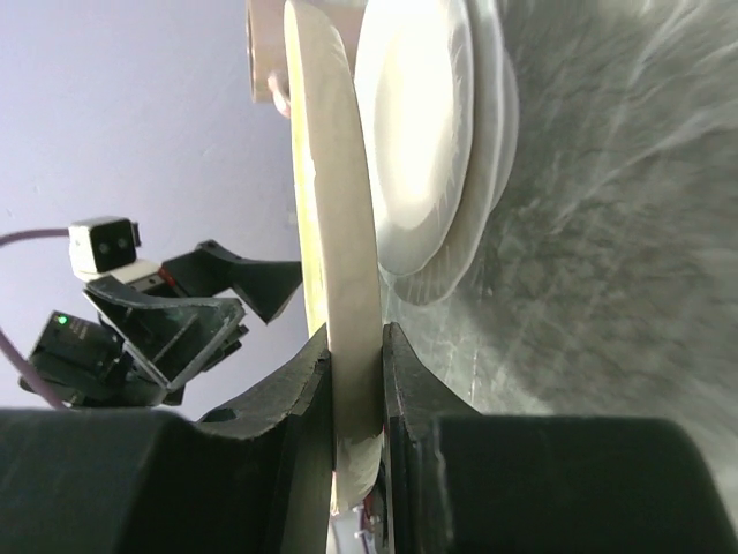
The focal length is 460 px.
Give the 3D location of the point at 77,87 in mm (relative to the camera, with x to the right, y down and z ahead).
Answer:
(-420, -263, 627)

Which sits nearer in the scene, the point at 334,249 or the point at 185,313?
the point at 334,249

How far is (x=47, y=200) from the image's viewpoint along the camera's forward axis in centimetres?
65.2

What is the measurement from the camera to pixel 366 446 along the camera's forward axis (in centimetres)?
12.1

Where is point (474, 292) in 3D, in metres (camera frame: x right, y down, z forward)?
(0.061, 0.011, 0.286)

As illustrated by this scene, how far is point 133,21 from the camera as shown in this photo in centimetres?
62.6

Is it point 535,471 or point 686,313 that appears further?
point 686,313

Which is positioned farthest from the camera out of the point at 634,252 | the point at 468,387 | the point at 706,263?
the point at 468,387

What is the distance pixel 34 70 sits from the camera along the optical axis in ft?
2.00

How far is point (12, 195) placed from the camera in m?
0.64

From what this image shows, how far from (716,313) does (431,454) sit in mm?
146

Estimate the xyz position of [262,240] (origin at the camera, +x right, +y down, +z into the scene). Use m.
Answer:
(-0.192, -0.057, 0.754)

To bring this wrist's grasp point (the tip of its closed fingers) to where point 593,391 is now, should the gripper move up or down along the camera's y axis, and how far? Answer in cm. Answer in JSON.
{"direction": "down", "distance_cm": 3.2}

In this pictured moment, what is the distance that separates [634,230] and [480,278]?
0.383 ft

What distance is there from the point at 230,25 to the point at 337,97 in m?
0.67

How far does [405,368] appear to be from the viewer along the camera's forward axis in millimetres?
100

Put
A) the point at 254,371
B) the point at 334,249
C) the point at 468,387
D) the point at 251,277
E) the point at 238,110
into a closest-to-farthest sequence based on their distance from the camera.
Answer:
1. the point at 334,249
2. the point at 468,387
3. the point at 251,277
4. the point at 238,110
5. the point at 254,371

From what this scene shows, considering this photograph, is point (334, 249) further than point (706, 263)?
No

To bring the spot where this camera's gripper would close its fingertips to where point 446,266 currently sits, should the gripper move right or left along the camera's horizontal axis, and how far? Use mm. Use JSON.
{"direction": "right", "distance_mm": 40}

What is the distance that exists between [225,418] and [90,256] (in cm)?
35.5

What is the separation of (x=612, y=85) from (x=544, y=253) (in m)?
0.08

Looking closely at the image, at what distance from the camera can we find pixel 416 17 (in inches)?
9.92

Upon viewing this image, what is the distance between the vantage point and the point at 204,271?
41.9cm

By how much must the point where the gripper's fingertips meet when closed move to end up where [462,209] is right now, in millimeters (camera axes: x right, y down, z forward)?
(43, -47, 53)

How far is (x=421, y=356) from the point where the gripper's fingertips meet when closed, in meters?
0.24

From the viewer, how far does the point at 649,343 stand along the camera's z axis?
0.535ft

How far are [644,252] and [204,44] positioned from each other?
0.69 m
